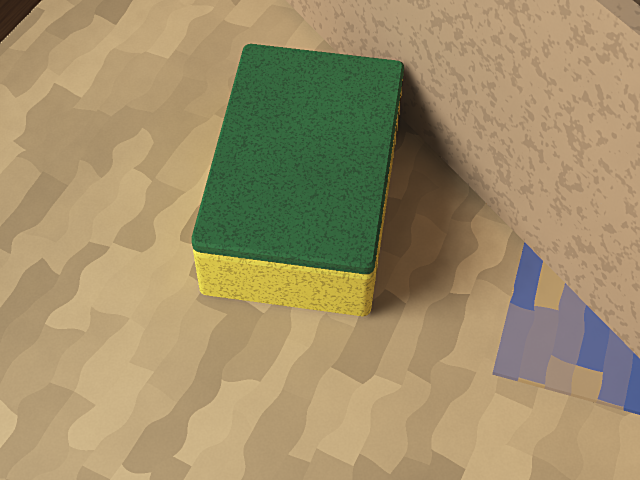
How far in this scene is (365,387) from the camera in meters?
0.36

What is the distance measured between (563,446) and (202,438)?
12.0 centimetres

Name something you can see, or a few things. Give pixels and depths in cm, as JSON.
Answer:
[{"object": "sponge", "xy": [300, 180], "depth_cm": 36.9}]

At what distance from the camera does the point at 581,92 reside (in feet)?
1.05

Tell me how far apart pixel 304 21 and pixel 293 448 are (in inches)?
7.95

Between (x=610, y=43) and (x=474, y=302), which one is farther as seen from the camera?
(x=474, y=302)

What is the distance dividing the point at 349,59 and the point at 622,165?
12.4 cm

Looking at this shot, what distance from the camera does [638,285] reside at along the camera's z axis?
34.5 cm

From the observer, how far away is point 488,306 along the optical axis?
1.247ft

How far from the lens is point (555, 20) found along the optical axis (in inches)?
12.40

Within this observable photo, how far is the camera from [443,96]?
15.45 inches

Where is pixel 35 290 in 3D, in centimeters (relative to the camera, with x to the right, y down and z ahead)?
(-10.4, 1.8, 38.3)

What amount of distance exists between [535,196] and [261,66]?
0.12m

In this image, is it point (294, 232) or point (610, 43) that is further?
point (294, 232)

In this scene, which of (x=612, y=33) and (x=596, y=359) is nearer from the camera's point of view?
(x=612, y=33)

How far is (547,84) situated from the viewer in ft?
1.09

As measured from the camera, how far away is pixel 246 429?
1.154ft

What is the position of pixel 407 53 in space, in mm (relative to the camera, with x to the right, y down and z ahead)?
(33, -71, 399)
